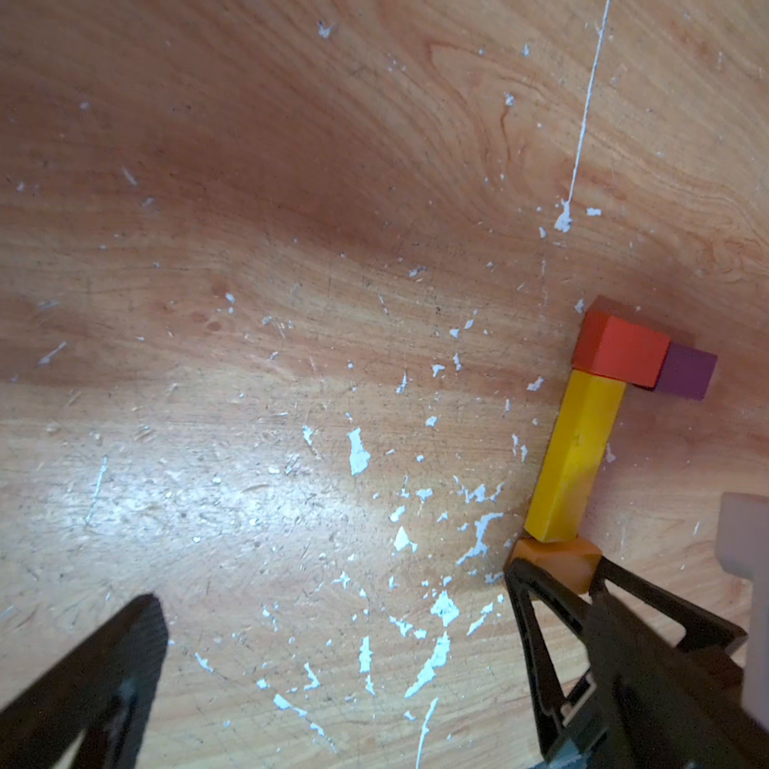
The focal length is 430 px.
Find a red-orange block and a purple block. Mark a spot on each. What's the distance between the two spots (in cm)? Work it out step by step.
Red-orange block: at (620, 349), depth ~ 22.4 cm
Purple block: at (687, 372), depth ~ 26.0 cm
Gap in the image plane ~ 6.2 cm
Depth gap = 26.0 - 22.4 = 3.6 cm
Straight-line distance = sqrt(gap in the image plane**2 + depth gap**2) = sqrt(6.2**2 + 3.6**2) = 7.2 cm
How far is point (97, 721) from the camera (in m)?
0.08
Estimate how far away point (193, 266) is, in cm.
13.6
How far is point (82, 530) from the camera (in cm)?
14.0
